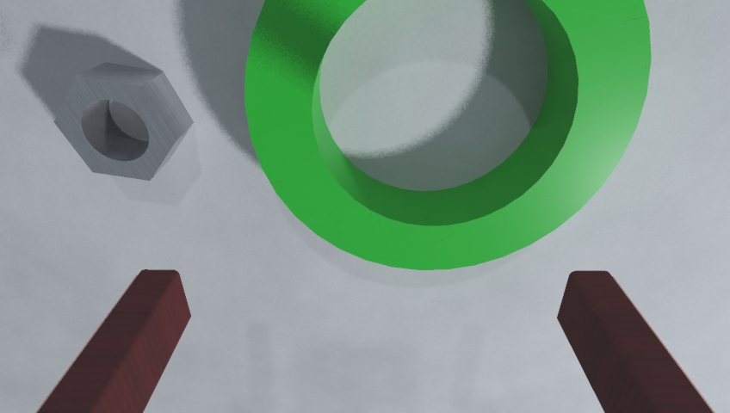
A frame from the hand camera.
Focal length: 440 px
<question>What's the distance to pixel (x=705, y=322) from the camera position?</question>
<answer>Around 203 millimetres</answer>
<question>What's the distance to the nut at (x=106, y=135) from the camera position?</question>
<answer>Around 147 millimetres</answer>
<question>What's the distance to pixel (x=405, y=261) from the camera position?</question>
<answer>Around 154 millimetres</answer>
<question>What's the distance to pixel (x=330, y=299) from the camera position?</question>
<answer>Around 196 millimetres</answer>
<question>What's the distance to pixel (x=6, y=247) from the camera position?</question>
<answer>Around 181 millimetres</answer>
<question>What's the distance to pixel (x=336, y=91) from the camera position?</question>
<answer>Around 147 millimetres</answer>
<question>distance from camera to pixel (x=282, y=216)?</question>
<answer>Around 173 millimetres</answer>
